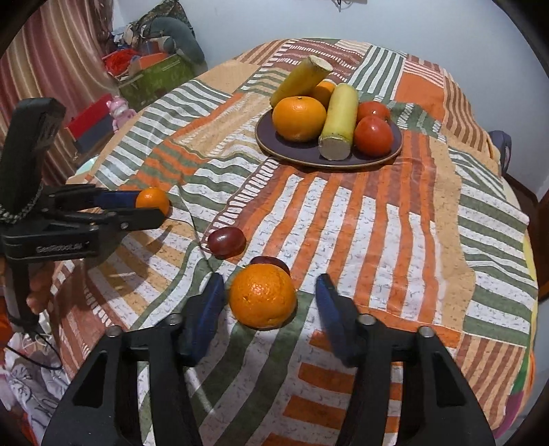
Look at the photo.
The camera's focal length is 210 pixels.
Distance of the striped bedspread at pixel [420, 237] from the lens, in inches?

5.5

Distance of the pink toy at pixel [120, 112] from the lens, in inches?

25.8

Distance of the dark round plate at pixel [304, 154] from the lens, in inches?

9.0

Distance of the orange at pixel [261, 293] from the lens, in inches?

4.1

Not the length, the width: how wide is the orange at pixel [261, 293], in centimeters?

3.6

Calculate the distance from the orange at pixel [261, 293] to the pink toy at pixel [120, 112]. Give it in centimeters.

99.8

